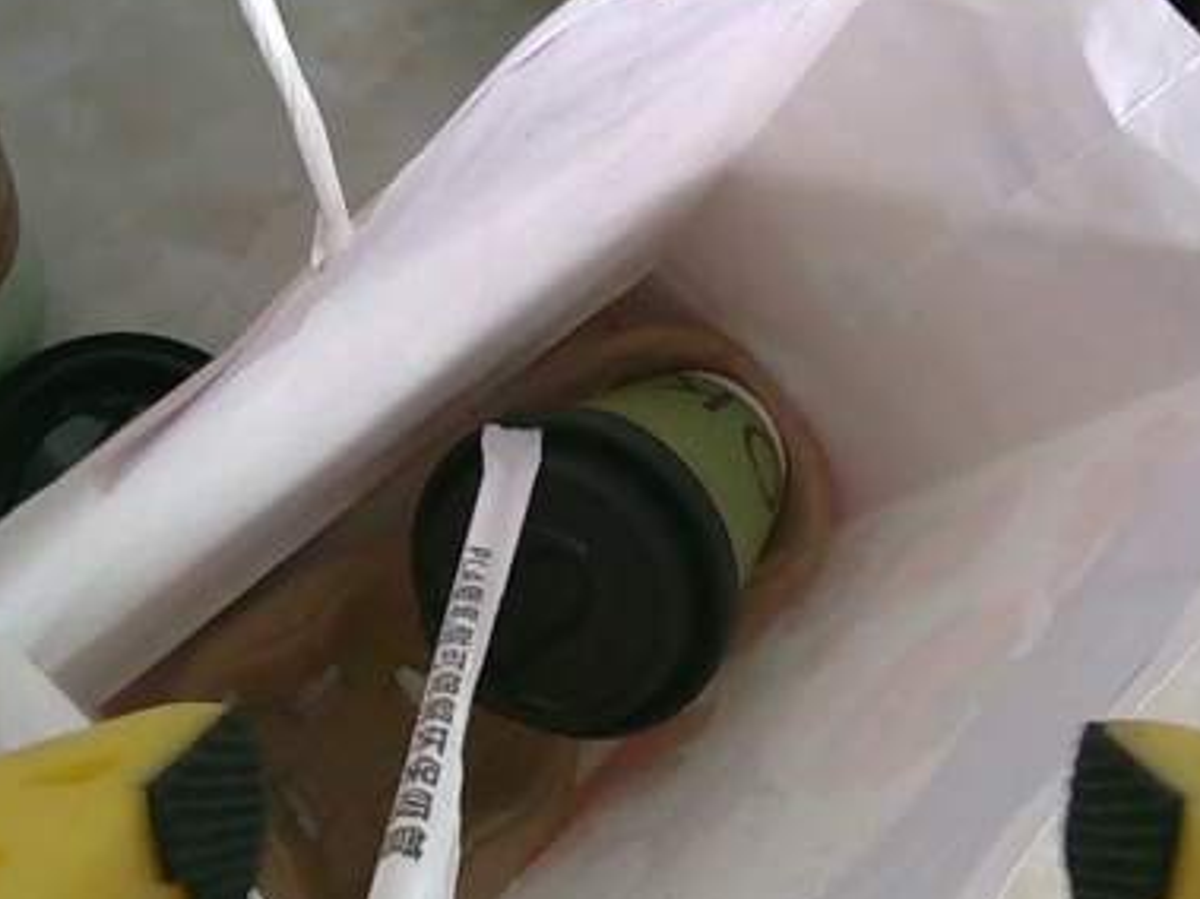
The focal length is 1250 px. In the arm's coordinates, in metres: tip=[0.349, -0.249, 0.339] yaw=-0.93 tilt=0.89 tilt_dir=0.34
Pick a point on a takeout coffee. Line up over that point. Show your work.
Takeout coffee: at (603, 561)
Where the gripper would land: (434, 794)
Gap right in the picture ≈ 0.056 m
Gap up in the picture ≈ 0.055 m
Picture right, in the arm's axes = (cos(yaw), sin(yaw)) = (cos(-0.93), sin(-0.93)) = (0.598, -0.802)
Picture up, in the arm's axes = (-sin(yaw), cos(yaw)) = (0.802, 0.598)
Move = gap right × picture right + gap up × picture up = 0.056 × (0.598, -0.802) + 0.055 × (0.802, 0.598) = (0.078, -0.012) m
New position = tip + move = (0.349, -0.249) + (0.078, -0.012) = (0.427, -0.261) m
Distance to move = √(0.078² + (-0.012)²) = 0.079 m
Already lined up (within 0.02 m)? 0.079 ≥ 0.02, so no
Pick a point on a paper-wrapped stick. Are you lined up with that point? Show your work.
Paper-wrapped stick: at (441, 742)
Where the gripper would land: (434, 794)
Gap right in the picture ≈ 0.002 m
Gap up in the picture ≈ 0.007 m
Picture right, in the arm's axes = (cos(yaw), sin(yaw)) = (cos(-0.93), sin(-0.93)) = (0.598, -0.802)
Picture up, in the arm's axes = (-sin(yaw), cos(yaw)) = (0.802, 0.598)
Move = gap right × picture right + gap up × picture up = 0.002 × (0.598, -0.802) + 0.007 × (0.802, 0.598) = (0.007, 0.003) m
New position = tip + move = (0.349, -0.249) + (0.007, 0.003) = (0.356, -0.246) m
Distance to move = √(0.007² + 0.003²) = 0.008 m
Lined up (within 0.02 m)? 0.008 < 0.02, so yes
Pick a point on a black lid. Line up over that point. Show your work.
Black lid: at (52, 425)
Where the gripper would land: (434, 794)
Gap right in the picture ≈ -0.085 m
Gap up in the picture ≈ 0.103 m
Picture right, in the arm's axes = (cos(yaw), sin(yaw)) = (cos(-0.93), sin(-0.93)) = (0.598, -0.802)
Picture up, in the arm's axes = (-sin(yaw), cos(yaw)) = (0.802, 0.598)
Move = gap right × picture right + gap up × picture up = -0.085 × (0.598, -0.802) + 0.103 × (0.802, 0.598) = (0.032, 0.130) m
New position = tip + move = (0.349, -0.249) + (0.032, 0.130) = (0.381, -0.119) m
Distance to move = √(0.032² + 0.130²) = 0.134 m
Already lined up (within 0.02 m)? 0.134 ≥ 0.02, so no
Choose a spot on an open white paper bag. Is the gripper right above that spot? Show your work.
Open white paper bag: at (995, 283)
Where the gripper would land: (434, 794)
Gap right in the picture ≈ 0.133 m
Gap up in the picture ≈ 0.117 m
Picture right, in the arm's axes = (cos(yaw), sin(yaw)) = (cos(-0.93), sin(-0.93)) = (0.598, -0.802)
Picture up, in the arm's axes = (-sin(yaw), cos(yaw)) = (0.802, 0.598)
Move = gap right × picture right + gap up × picture up = 0.133 × (0.598, -0.802) + 0.117 × (0.802, 0.598) = (0.173, -0.037) m
New position = tip + move = (0.349, -0.249) + (0.173, -0.037) = (0.522, -0.286) m
Distance to move = √(0.173² + (-0.037)²) = 0.177 m
Lined up (within 0.02 m)? 0.177 ≥ 0.02, so no
